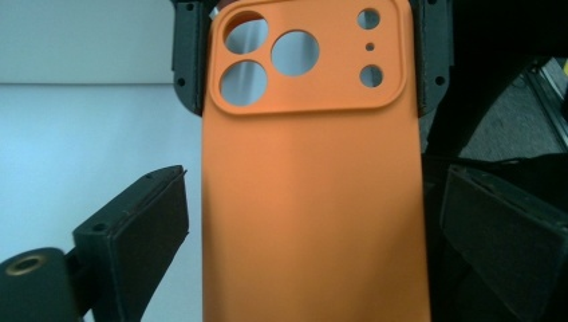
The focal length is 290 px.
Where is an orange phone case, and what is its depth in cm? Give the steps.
Pixel: (314, 239)
Opposite edges: (202, 161), (419, 161)
Apparent span = 419 - 202 = 217 px
Physical span ≈ 6.9 cm
Distance from the camera = focal length × physical span / apparent span = 290 × 6.9 / 217 = 9.2 cm
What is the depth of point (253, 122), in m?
0.094
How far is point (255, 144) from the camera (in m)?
0.093
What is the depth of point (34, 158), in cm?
23.8
